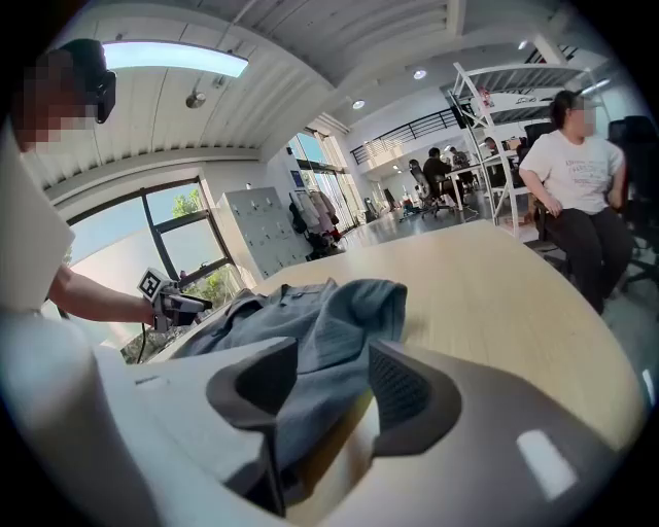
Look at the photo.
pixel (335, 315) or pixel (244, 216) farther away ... pixel (244, 216)
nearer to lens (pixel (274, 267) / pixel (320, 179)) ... pixel (274, 267)
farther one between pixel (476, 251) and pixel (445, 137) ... pixel (445, 137)
